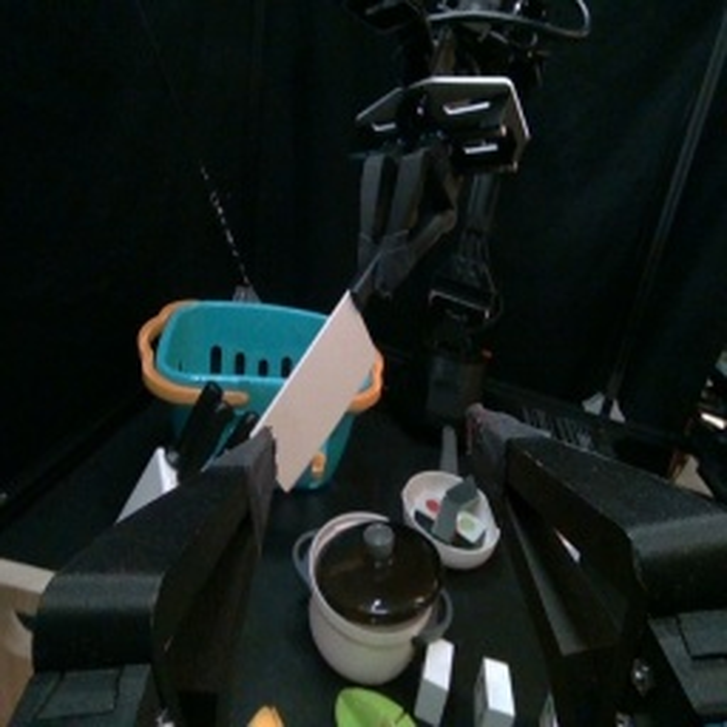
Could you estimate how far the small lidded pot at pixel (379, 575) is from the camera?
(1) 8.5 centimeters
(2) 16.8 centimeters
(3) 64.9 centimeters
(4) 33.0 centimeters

4

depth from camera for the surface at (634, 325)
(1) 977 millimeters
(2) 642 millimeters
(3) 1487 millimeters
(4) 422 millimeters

2

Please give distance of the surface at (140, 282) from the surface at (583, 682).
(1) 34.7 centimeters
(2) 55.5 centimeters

2

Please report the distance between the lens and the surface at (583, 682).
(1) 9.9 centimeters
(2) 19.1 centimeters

1

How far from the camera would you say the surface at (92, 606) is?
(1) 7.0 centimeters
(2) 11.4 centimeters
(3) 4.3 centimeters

1

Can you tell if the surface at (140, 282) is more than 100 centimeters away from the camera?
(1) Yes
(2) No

2

